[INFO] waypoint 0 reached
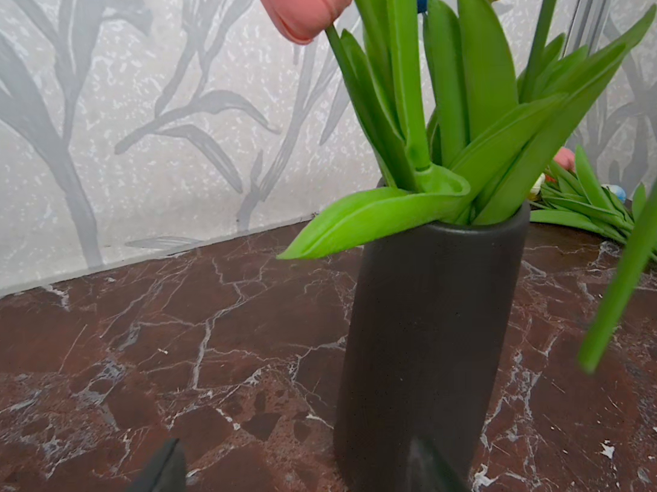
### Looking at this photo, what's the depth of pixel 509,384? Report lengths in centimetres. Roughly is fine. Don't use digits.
thirty-eight centimetres

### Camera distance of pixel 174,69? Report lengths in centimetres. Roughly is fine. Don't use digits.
forty-six centimetres

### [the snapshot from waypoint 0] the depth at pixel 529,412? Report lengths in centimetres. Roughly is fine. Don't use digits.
thirty-six centimetres

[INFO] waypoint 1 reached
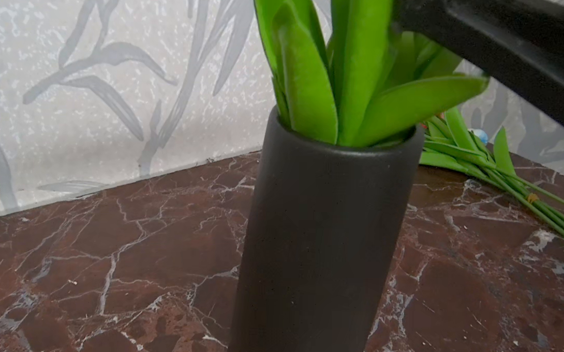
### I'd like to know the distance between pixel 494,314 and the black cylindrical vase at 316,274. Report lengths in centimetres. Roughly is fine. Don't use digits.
twenty-eight centimetres

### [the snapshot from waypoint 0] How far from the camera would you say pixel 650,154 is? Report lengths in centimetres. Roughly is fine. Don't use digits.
sixty-nine centimetres

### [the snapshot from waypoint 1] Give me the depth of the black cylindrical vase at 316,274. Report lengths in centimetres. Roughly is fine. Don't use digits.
nineteen centimetres

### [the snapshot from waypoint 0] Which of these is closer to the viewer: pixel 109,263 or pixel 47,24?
pixel 47,24

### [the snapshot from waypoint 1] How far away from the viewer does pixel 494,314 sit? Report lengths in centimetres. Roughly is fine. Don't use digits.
thirty-nine centimetres

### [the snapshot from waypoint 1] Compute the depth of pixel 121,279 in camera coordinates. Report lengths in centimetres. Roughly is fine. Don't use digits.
thirty-four centimetres

